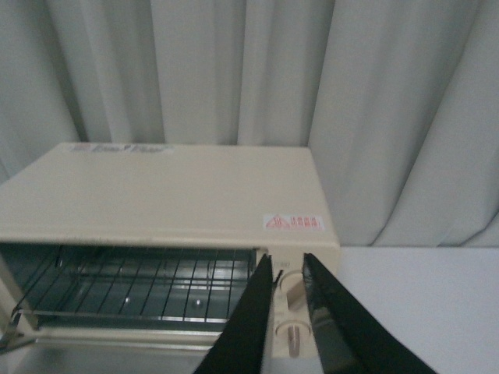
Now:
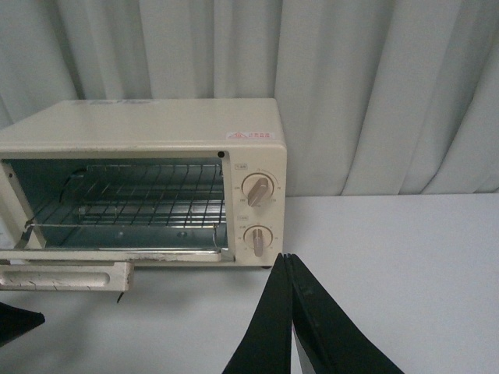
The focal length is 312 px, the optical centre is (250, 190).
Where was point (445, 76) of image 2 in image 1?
out of view
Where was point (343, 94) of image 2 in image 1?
[388, 144]
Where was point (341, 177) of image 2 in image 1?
[375, 228]
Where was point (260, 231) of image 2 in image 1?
[297, 329]
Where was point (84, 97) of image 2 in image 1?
[86, 134]
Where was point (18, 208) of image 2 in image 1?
[3, 293]
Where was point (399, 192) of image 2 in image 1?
[438, 245]
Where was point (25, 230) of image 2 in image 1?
[12, 318]
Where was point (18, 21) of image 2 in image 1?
[9, 56]
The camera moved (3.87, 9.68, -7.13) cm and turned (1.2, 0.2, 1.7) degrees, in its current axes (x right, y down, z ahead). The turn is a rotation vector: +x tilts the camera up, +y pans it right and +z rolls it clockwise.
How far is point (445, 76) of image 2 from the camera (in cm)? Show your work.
Same point in image 1: out of view, so can't triangulate
Estimated depth ≈ 48.8 cm
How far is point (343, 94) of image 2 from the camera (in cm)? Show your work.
Same point in image 1: (388, 144)
Lens distortion: small
Without the rotation = (388, 144) rotated by (-1.2, -0.2, -1.7) degrees = (385, 147)
Parallax in y = 147 - 94 = 53 px
Pixels from centre = 147 - 190 = -43 px
Depth = (focal length · move down - pixels from centre · move ahead) / parallax = (312 · 9.68 - (-43) · (-7.13)) / 53 = (3020.16 - 306.59) / 53 = 2713.57 / 53 = 51.2 cm
